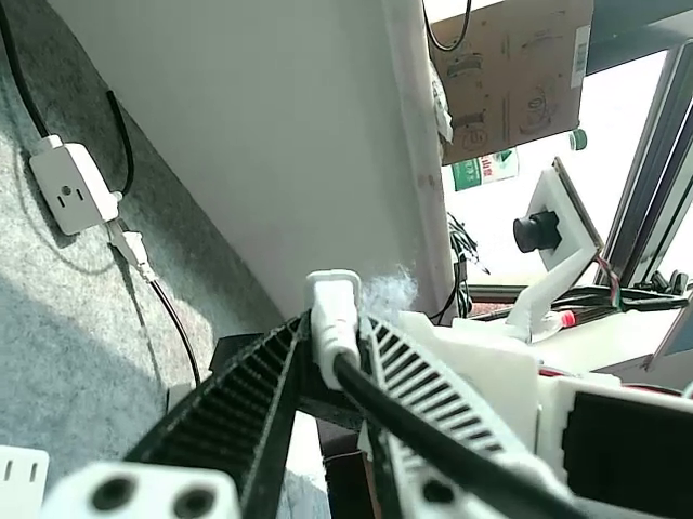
> Which object has the greater depth, the spot at (x=283, y=266) or the spot at (x=18, y=281)?
the spot at (x=283, y=266)
> Between the spot at (x=160, y=140) and the spot at (x=18, y=281), how far is it?
about 246 millimeters
> How far into the scene is the spot at (x=56, y=395), counting from the camera?
about 259 millimeters
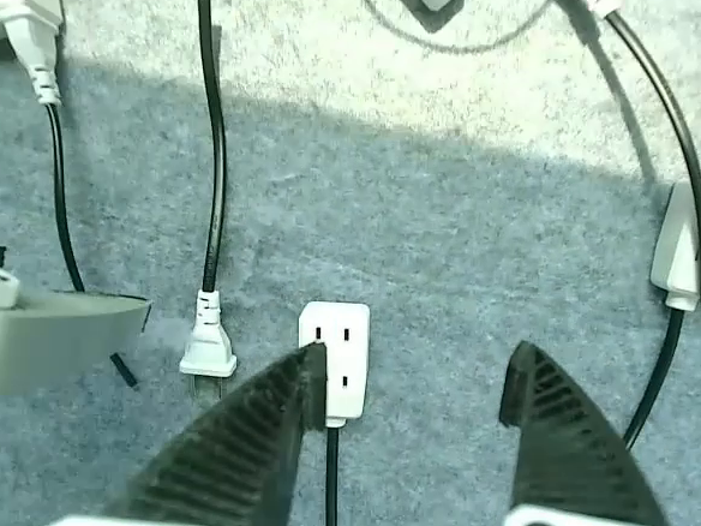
> Which object has the greater depth, the spot at (x=93, y=405) or the spot at (x=241, y=479)?
the spot at (x=93, y=405)
> Between the spot at (x=93, y=405) and the spot at (x=241, y=479), how far is it?
about 207 millimeters
> How far into the scene is the spot at (x=671, y=372), counting from the camera?
about 246 millimeters
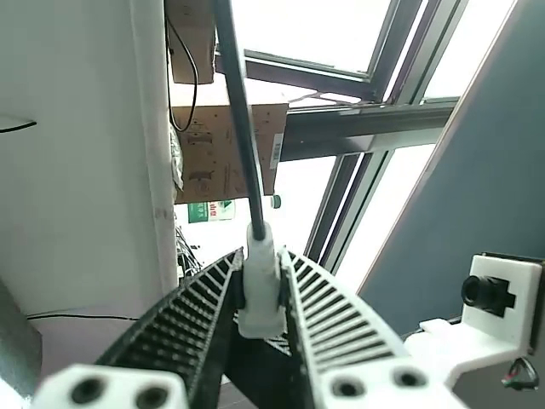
> Which object has the greater depth, the spot at (x=381, y=100) or the spot at (x=73, y=160)?
the spot at (x=381, y=100)
> Between the spot at (x=478, y=123) and the spot at (x=65, y=177), how far is it?
about 577 millimeters
> How far into the scene is the spot at (x=65, y=177), counting from the camera?
about 527 millimeters
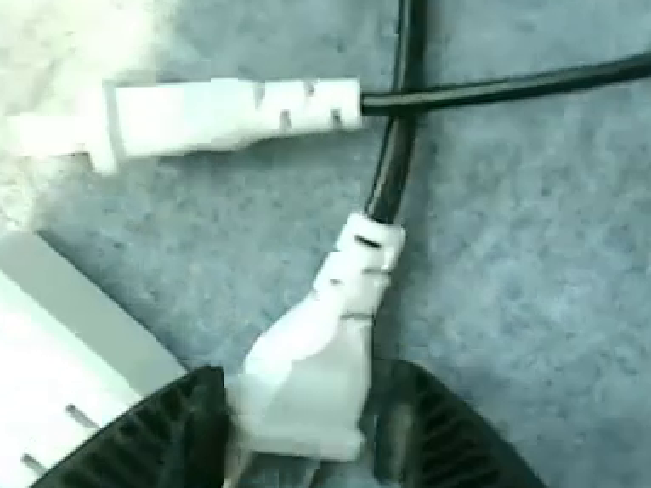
> Between the spot at (x=624, y=476) and the spot at (x=590, y=356), how far is it?
about 24 millimeters
> How far into the scene is the spot at (x=638, y=335), counting from the camera?
about 139 millimeters
